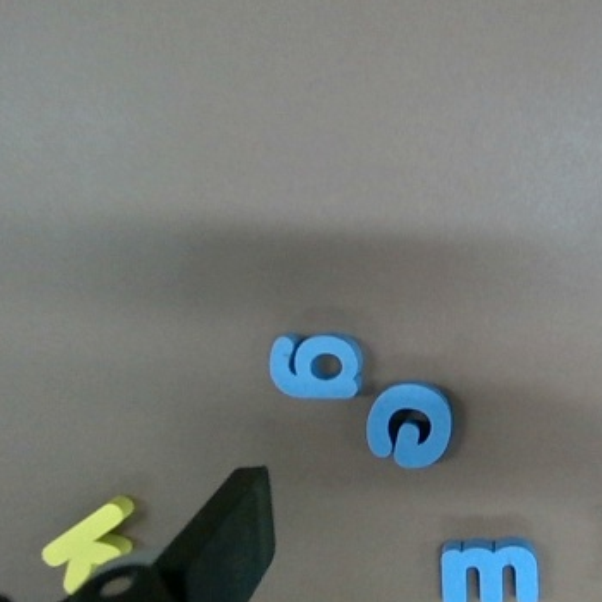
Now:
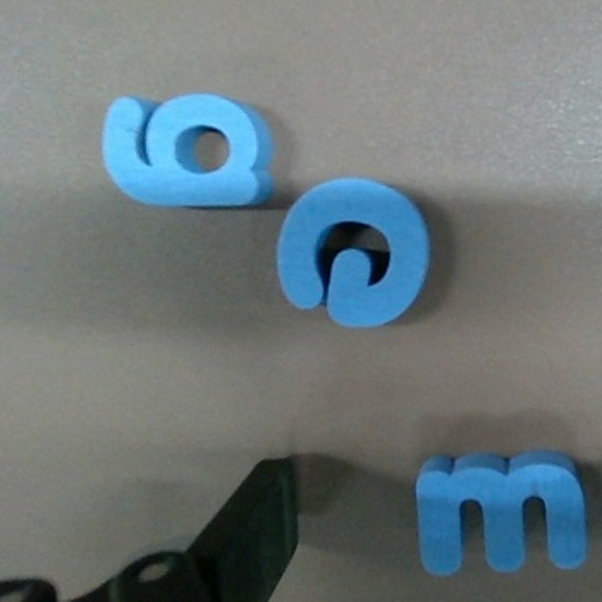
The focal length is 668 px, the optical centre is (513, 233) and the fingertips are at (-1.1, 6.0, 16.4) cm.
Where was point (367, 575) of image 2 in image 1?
out of view
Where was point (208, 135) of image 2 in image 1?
[330, 358]
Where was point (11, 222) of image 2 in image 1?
[214, 408]
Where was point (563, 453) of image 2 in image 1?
[525, 539]
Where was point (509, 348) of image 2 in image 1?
[496, 478]
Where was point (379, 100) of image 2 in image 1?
[425, 337]
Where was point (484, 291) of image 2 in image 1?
[482, 445]
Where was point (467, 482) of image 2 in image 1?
[471, 556]
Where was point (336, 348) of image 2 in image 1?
[398, 480]
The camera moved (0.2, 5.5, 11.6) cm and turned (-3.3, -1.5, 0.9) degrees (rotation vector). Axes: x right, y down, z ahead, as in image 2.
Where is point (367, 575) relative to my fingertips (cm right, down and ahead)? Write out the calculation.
Same point in image 1: out of view, so can't triangulate
Depth ≈ 15.3 cm
Right of the camera = (x - centre x) * depth / focal length = (367 - 513) * 15.3 / 668 = -3.3 cm
Down from the camera = (y - centre y) * depth / focal length = (575 - 233) * 15.3 / 668 = 7.8 cm
From the fingertips = (right, down, depth) - fingertips = (-3.3, 7.8, 15.3) - (-1.1, 6.0, 16.4) = (-2.2, 1.8, -1.1) cm
If I closed now, would that point be between the fingertips? maybe
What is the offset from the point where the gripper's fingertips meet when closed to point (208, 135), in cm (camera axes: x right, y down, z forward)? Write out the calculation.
Same point in image 1: (330, 358)
Lens distortion: small
Without the rotation = (330, 358) rotated by (3.3, 1.5, -0.9) degrees = (352, 321)
Shift in y = 321 - 135 = 186 px
Pixels from centre = 321 - 233 = 88 px
Depth = (focal length * move down - pixels from centre * move ahead) / shift = (668 * 5.5 - 88 * 11.6) / 186 = (3674 - 1020.8) / 186 = 2653.2 / 186 = 14.3 cm
Right of the camera = (x - centre x) * depth / focal length = (208 - 513) * 14.3 / 668 = -6.5 cm
Down from the camera = (y - centre y) * depth / focal length = (135 - 233) * 14.3 / 668 = -2.1 cm
From the fingertips = (right, down, depth) - fingertips = (-6.5, -2.1, 14.3) - (-1.1, 6.0, 16.4) = (-5.4, -8.1, -2.1) cm
If I closed now, would that point be between the fingertips? no
